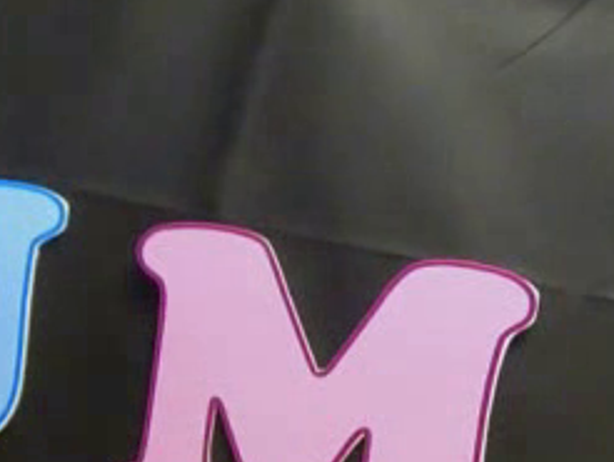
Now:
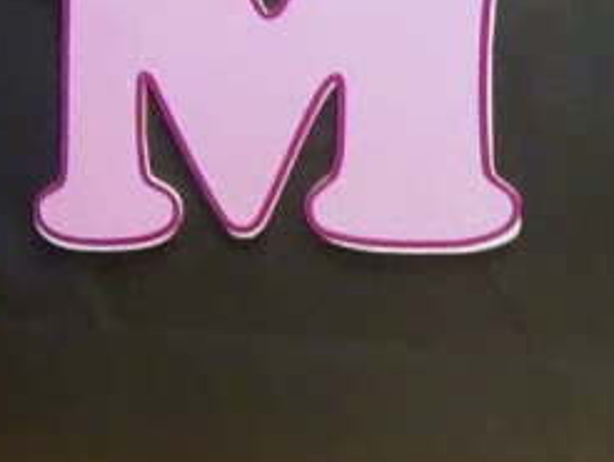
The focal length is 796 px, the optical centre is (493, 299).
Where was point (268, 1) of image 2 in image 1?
[319, 361]
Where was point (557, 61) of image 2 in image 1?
[539, 430]
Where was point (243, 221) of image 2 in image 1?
out of view
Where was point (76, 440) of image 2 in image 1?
out of view
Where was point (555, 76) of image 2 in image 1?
[536, 441]
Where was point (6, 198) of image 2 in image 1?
out of view
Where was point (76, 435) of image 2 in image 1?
out of view
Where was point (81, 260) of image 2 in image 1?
out of view
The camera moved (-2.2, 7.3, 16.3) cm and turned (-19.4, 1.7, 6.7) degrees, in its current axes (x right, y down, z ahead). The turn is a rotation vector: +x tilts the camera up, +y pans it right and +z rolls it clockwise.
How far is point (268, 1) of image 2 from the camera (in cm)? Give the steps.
Match in image 1: (319, 361)
Lens distortion: too large to triangulate
Estimated depth ~ 47.2 cm
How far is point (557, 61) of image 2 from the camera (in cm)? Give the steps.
Match in image 1: (539, 430)
Lens distortion: too large to triangulate
Estimated depth ~ 50.8 cm
